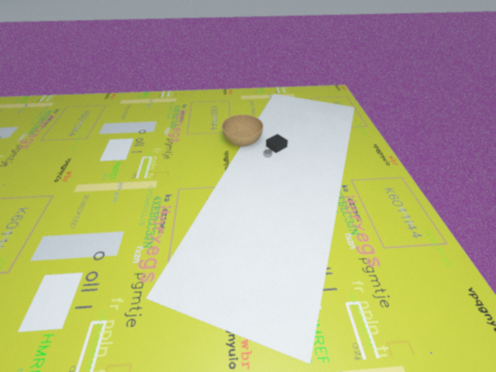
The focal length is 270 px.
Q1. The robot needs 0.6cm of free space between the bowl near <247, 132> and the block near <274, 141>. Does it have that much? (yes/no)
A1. yes

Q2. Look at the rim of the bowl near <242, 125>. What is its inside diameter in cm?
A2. roughly 8.0cm

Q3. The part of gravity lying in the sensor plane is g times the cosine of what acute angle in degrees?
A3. roughly 45 deg

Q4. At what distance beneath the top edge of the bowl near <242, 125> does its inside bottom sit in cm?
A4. roughly 3.0cm

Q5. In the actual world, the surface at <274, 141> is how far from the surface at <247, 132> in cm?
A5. roughly 7.4cm

